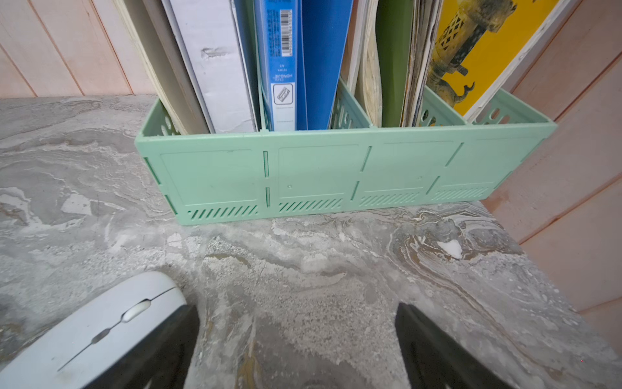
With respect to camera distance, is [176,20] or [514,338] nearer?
[176,20]

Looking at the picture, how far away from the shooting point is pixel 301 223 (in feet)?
0.70

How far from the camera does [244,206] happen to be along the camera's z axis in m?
0.20

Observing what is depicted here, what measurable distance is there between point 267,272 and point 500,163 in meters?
0.23

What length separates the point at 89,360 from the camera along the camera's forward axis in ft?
0.39

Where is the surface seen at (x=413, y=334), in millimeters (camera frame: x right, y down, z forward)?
(44, 51, 83)

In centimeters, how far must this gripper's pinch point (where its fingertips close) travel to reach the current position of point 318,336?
7.6

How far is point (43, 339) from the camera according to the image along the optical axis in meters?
0.13

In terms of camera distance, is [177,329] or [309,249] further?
[309,249]

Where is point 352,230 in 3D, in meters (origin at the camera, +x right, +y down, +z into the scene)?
(0.053, 0.035, 0.211)

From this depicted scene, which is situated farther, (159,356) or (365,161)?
(365,161)

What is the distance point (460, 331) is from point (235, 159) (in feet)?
0.67

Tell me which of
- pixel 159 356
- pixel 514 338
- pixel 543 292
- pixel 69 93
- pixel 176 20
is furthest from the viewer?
pixel 69 93

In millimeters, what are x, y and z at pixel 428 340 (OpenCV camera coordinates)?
(44, 47, 73)

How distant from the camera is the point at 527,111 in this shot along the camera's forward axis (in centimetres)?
19.8

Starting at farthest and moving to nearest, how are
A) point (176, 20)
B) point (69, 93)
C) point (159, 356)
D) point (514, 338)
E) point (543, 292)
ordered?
1. point (69, 93)
2. point (543, 292)
3. point (514, 338)
4. point (176, 20)
5. point (159, 356)

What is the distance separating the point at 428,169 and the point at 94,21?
18.48 inches

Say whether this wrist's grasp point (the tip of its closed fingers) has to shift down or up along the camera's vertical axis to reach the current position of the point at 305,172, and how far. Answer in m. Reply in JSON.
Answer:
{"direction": "up", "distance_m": 0.065}

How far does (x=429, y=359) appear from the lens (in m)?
0.07

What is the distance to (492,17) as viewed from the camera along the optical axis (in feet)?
0.66

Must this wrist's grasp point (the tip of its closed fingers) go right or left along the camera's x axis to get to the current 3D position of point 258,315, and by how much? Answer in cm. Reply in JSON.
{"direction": "left", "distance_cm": 3.0}

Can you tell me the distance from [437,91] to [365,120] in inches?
5.92

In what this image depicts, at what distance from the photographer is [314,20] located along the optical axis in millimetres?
152

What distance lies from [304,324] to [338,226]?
0.288ft

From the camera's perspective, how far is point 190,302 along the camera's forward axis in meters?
0.16

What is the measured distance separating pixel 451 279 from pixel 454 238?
0.04 m

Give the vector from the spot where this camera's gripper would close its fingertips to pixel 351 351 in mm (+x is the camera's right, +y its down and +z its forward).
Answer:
(36, 52, 55)
